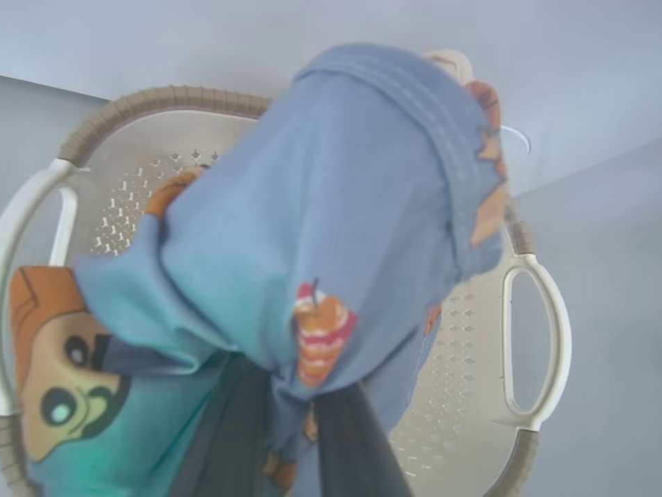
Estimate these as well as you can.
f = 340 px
farther from camera: point <528, 303> or point <599, 65>? -> point <528, 303>
Can you tell how far point <552, 70> is from the camera? [inches] Digits only. -> 8.3
I need the actual distance from point <599, 65> to point <495, 337>, not the on-screen one. [inches] Digits only. -> 7.0
Kindly provide the distance between point <552, 70> and point <528, 303>. [inches] Digits only. -> 11.0
How far off is point <495, 337> from whoever took this picture? [inches] Digits only. -> 9.1
